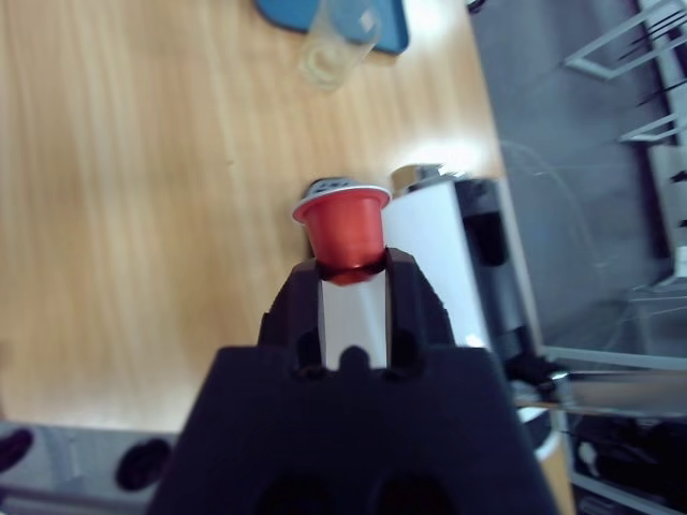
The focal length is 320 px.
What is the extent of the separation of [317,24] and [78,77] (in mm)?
244

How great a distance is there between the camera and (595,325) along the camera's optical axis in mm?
2088

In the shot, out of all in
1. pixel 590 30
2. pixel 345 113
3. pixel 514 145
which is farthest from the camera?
pixel 590 30

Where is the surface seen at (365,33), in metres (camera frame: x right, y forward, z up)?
(0.015, 0.359, 0.271)

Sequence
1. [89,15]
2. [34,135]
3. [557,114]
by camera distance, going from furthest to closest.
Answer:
[557,114]
[89,15]
[34,135]

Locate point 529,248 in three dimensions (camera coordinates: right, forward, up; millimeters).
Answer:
(1015, 1827, 138)

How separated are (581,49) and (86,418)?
313.2 cm

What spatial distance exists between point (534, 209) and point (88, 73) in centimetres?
207.3

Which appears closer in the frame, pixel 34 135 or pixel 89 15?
pixel 34 135

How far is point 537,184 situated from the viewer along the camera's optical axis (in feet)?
6.31

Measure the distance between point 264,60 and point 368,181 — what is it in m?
0.19

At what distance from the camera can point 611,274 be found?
88.97 inches

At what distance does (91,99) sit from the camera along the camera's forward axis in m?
0.29

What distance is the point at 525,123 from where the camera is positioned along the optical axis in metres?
1.93

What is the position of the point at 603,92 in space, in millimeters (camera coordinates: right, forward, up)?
(2005, 2492, 1436)

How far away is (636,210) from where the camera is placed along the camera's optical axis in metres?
2.56

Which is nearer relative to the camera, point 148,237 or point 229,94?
point 148,237

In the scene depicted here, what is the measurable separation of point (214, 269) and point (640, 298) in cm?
315.2

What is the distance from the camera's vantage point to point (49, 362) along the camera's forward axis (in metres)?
0.26

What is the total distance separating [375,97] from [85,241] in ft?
1.28

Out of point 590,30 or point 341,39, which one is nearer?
point 341,39

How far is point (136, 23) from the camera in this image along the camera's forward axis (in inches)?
12.45

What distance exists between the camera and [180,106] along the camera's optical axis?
0.33 meters
